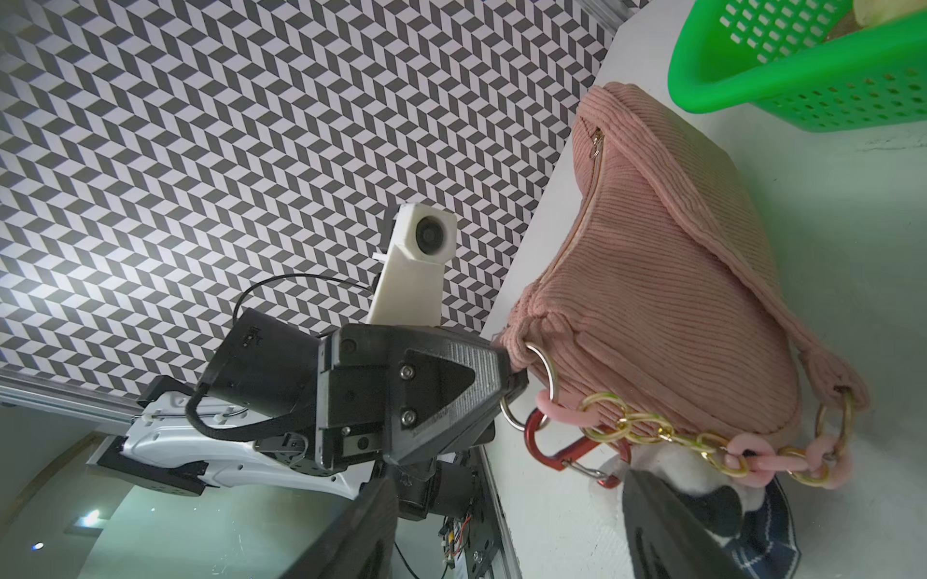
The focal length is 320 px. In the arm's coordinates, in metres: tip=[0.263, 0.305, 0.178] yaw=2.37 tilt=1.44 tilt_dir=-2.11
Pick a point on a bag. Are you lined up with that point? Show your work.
Bag: at (667, 310)
Going straight down, the gripper lands at: (762, 555)
Gap right in the image ~ 0.038 m, ignoring height (the point only appears left of the landing spot because of the viewpoint)
Gap up in the image ~ 0.076 m
Image right, in the arm's axes = (cos(yaw), sin(yaw)) = (cos(2.37), sin(2.37)) = (-0.717, 0.697)
Image up, in the arm's axes = (-sin(yaw), cos(yaw)) = (-0.697, -0.717)
Move = gap right * image right + gap up * image up = 0.038 * (-0.717, 0.697) + 0.076 * (-0.697, -0.717) = (-0.080, -0.028) m
New position = tip + move = (0.263, 0.305) + (-0.080, -0.028) = (0.183, 0.277) m
Length of the move = sqrt((-0.080)**2 + (-0.028)**2) = 0.085 m
Lined up (within 0.02 m)? 0.085 >= 0.02, so no
